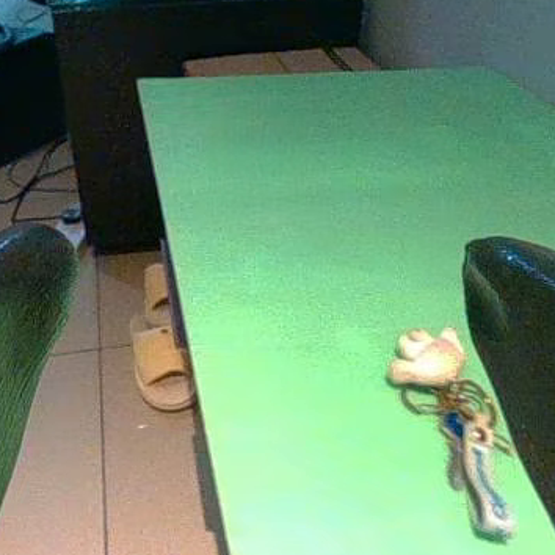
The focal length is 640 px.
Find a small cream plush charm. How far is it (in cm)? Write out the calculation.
Pixel: (430, 362)
Edge pixels: (400, 357), (464, 357)
Span in pixels = 464 - 400 = 64 px
True span: about 3.6 cm
Depth = focal length * true span / span in pixels = 640 * 3.6 / 64 = 36.0 cm
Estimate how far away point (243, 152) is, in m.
0.619
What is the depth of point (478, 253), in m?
0.097
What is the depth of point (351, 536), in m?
0.302
